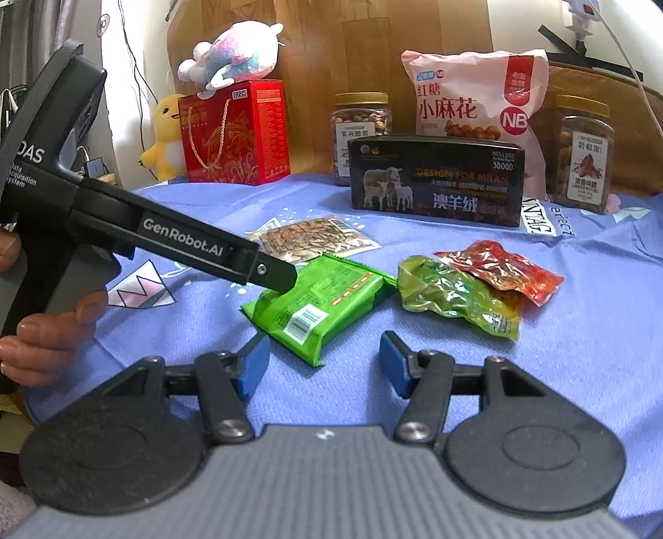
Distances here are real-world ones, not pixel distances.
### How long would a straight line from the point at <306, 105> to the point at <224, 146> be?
0.185 m

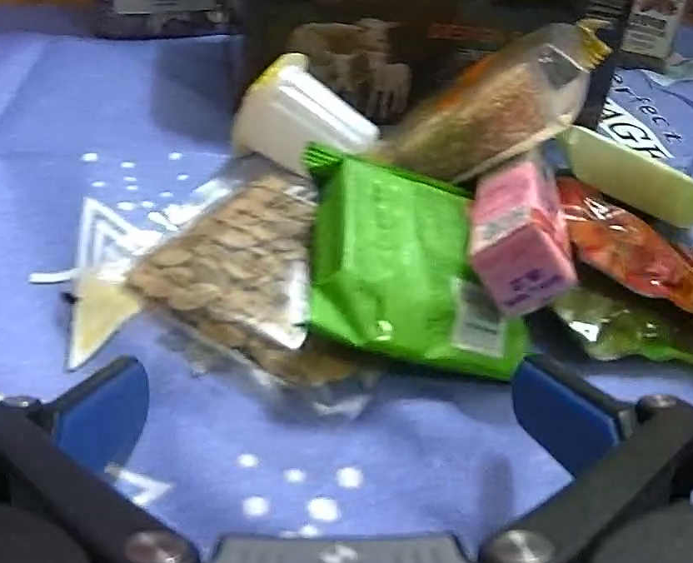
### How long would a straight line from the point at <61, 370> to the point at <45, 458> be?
0.091 m

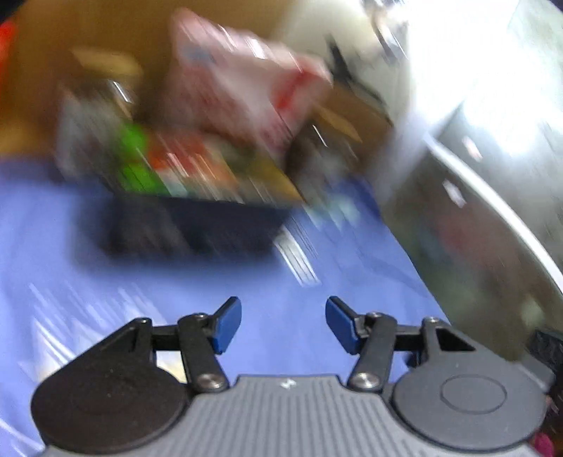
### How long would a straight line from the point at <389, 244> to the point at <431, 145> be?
0.287 m

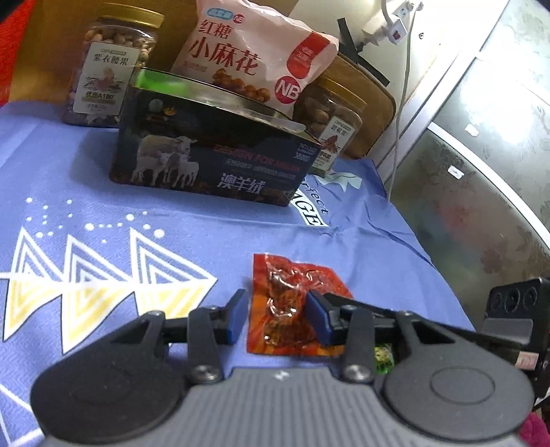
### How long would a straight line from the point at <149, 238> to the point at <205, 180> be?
0.092 m

